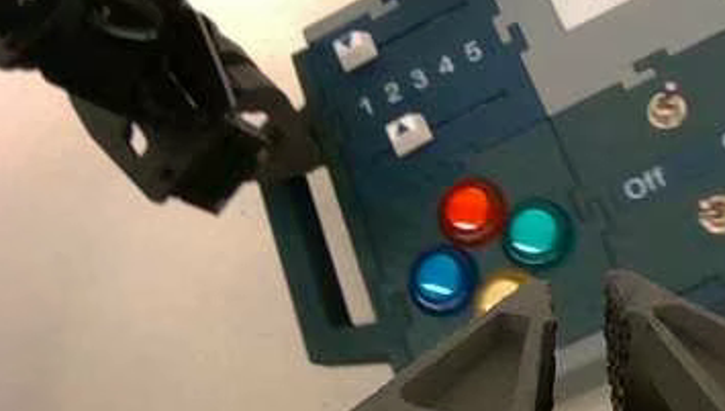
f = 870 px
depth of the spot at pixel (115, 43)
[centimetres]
35.9

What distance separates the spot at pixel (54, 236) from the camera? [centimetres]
62.0

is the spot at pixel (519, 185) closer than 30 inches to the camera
yes

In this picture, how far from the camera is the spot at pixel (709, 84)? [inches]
14.3

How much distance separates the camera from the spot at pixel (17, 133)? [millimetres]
661

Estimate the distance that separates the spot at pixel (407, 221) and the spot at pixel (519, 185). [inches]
2.3

